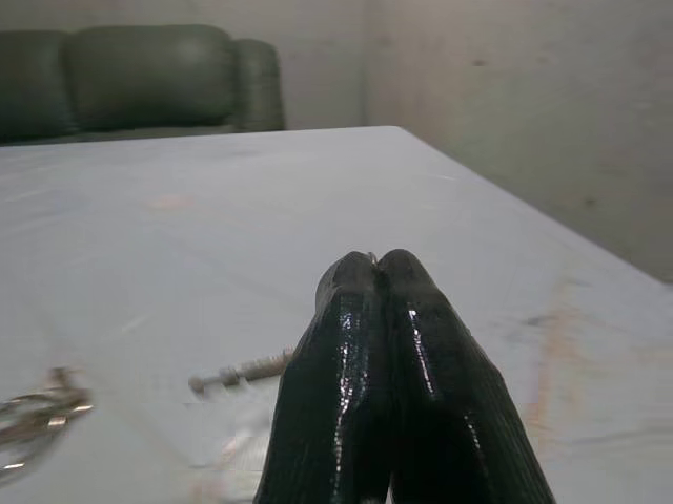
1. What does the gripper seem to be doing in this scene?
It seems to be moving over a table with its fingers closed, near some small metal items.
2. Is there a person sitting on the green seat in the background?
No, it's empty.
3. What's the depth of the spot near (240, 372) in this frame?
Around 22 cm.
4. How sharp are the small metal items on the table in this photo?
They look blurry, as if the camera was moving.
